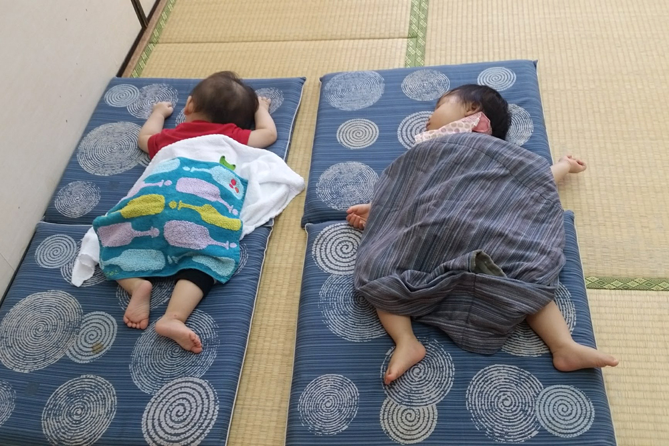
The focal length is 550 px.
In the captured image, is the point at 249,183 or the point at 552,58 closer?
the point at 249,183

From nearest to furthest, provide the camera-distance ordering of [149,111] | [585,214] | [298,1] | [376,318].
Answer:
1. [376,318]
2. [585,214]
3. [149,111]
4. [298,1]

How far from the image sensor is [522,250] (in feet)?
4.45

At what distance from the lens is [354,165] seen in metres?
1.83

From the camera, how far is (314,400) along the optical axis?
1351 mm

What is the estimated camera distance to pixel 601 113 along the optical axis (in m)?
1.98

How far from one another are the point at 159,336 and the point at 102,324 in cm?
18

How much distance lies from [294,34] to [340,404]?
70.2 inches

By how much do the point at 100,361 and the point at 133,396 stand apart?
0.50 feet

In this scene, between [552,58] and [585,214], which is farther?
[552,58]

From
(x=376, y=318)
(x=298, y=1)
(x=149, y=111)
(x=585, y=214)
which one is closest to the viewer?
(x=376, y=318)

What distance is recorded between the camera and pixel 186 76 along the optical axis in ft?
7.87

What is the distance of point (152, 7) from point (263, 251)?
1.72 meters

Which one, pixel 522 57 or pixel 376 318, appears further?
pixel 522 57

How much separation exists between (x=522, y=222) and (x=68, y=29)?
183 centimetres

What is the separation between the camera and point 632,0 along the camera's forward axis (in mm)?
2418

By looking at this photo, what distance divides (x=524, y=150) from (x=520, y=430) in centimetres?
74

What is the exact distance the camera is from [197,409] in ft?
4.51

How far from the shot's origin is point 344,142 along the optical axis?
1910mm

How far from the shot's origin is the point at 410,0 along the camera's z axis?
2.58 metres

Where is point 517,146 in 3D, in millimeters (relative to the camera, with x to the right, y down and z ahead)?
(524, -219, 1562)

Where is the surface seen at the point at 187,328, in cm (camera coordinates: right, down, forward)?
(-39, 28, 146)

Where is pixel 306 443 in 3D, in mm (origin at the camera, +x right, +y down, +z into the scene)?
(-66, 522, 1292)
